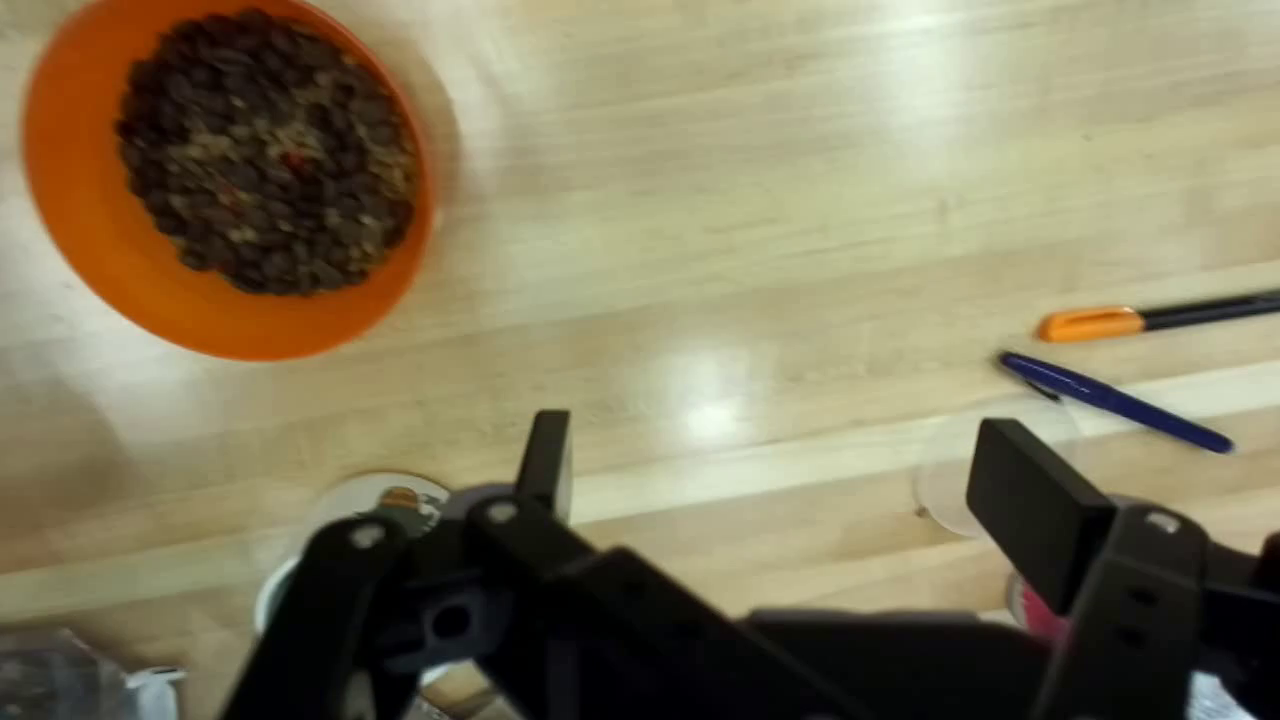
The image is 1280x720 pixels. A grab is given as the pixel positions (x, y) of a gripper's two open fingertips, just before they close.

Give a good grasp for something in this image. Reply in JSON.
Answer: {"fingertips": [[1095, 427], [1136, 370]]}

